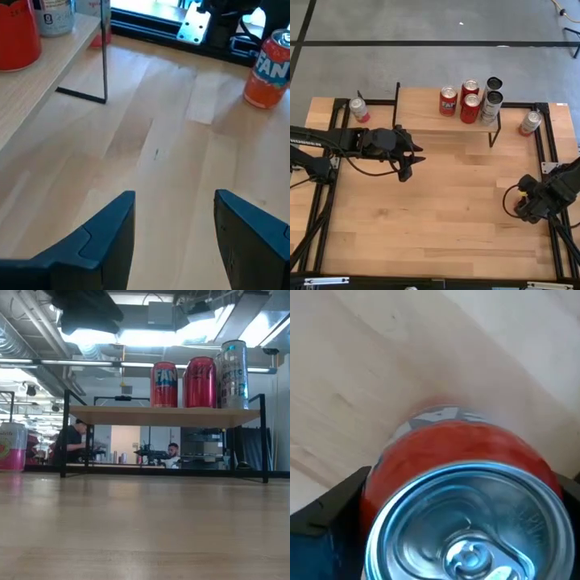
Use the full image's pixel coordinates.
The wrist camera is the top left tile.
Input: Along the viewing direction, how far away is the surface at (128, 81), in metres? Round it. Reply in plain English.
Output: From where the picture was taken, the surface at (128, 81) is about 0.52 m away.
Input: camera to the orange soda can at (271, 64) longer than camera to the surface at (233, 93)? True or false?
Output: False
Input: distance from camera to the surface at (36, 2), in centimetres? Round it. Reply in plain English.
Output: Along the camera's viewing axis, the surface at (36, 2) is 30 cm out.
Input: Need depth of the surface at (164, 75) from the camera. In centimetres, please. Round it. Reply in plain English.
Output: The camera sees the surface at (164, 75) at a depth of 54 cm.
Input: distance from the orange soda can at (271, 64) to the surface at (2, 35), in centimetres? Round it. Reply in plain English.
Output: The vector from the orange soda can at (271, 64) to the surface at (2, 35) has a length of 37 cm.
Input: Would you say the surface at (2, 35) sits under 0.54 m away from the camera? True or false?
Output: True
